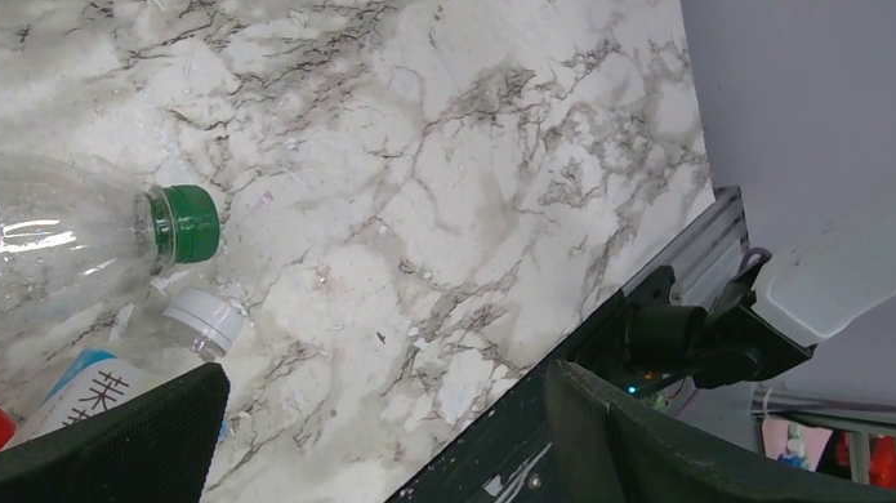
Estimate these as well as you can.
Question: Do you agree or disagree: the gripper isn't to the left of the bottle at pixel 5,237 in the wrist camera image.
Answer: agree

Question: Measured horizontally, which side edge of the photo is a longer distance from the bottle at pixel 5,237: right or left?
Answer: right

